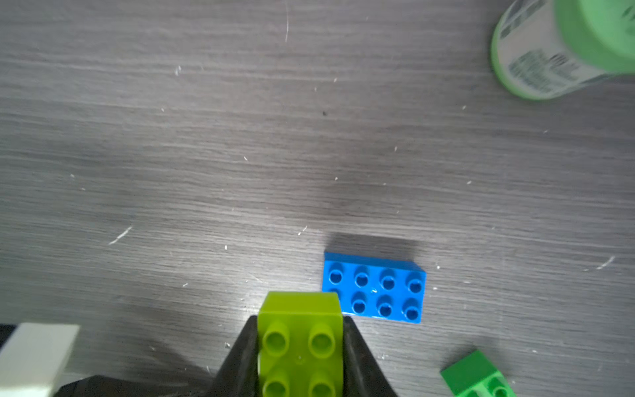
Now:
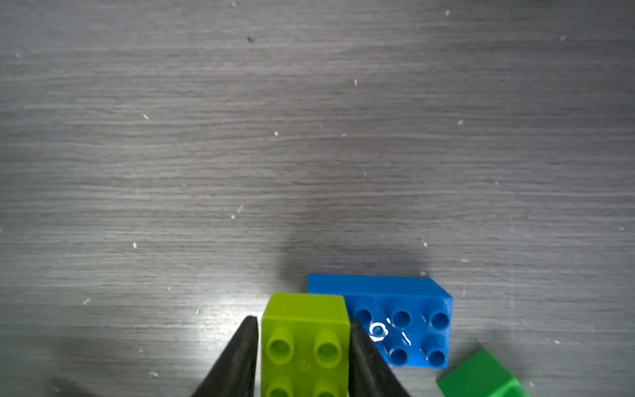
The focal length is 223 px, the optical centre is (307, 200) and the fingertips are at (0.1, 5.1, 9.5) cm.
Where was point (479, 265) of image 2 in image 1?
[477, 286]
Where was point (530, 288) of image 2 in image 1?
[515, 308]
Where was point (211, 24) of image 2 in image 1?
[298, 101]
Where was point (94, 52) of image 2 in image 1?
[215, 112]
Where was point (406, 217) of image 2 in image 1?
[425, 246]
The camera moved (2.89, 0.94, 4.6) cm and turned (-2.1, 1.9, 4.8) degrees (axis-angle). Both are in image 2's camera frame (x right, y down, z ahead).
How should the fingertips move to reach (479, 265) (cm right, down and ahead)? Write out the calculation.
In image 1: (477, 286)
Lens distortion: small
Without the rotation = (477, 286) rotated by (2.1, -1.9, -4.8) degrees = (470, 261)
Disparity in x = 470 - 479 = -9 px, too small to triangulate
Depth by eye ≈ 11.2 cm
Right of the camera ≈ 8.7 cm
Down from the camera ≈ 3.1 cm
Offset = (right, down, depth) - fingertips = (8.7, 3.1, 11.2) - (0.1, 5.1, 9.5) = (8.6, -2.0, 1.7) cm
Between the fingers? no
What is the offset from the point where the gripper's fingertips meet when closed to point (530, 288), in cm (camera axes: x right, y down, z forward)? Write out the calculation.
In image 1: (515, 308)
Lens distortion: small
Without the rotation = (515, 308) rotated by (2.1, -1.9, -4.8) degrees = (506, 279)
Disparity in x = 506 - 530 = -24 px
Pixels from centre = 506 - 307 = 199 px
Depth = (focal length * move right - pixels from centre * move ahead) / disparity = (223 * 2.89 - 199 * 4.6) / (-24) = (644.47 - 915.4) / (-24) = -270.93 / (-24) = 11.3 cm
Right of the camera ≈ 11.4 cm
Down from the camera ≈ 4.2 cm
Offset = (right, down, depth) - fingertips = (11.4, 4.2, 11.3) - (0.1, 5.1, 9.5) = (11.3, -0.9, 1.8) cm
Between the fingers? no
